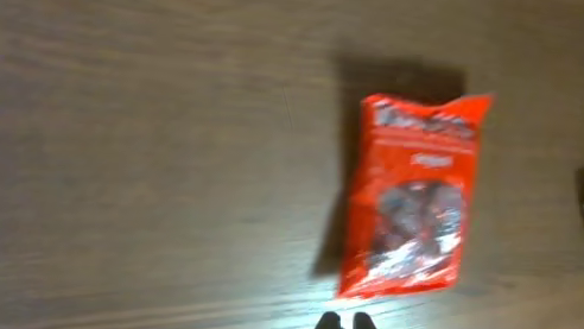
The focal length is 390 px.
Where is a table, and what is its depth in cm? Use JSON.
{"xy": [145, 157], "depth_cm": 21.3}
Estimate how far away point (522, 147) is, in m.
0.357
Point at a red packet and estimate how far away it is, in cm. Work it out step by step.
Pixel: (412, 198)
Edges: (399, 294), (426, 104)
Size in pixels = sqrt((426 - 399)^2 + (294 - 104)^2) = 192 px
Actual size: about 14.3 cm
Depth = focal length * actual size / size in pixels = 390 * 14.3 / 192 = 29.0 cm
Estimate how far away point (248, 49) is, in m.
0.229
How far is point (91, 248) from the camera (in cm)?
20.9
